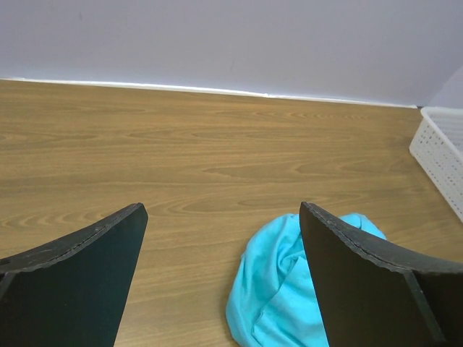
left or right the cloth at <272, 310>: Right.
